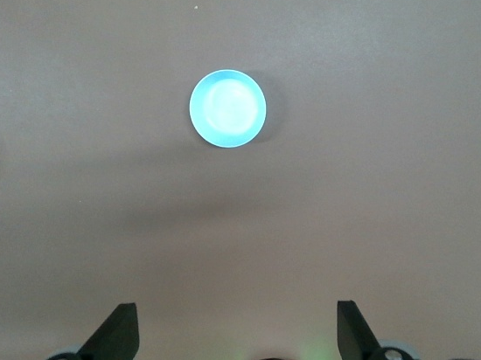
the light blue bowl at (227, 101) breadth - 121 mm
camera-to-light blue bowl at (227, 101) distance - 561 mm
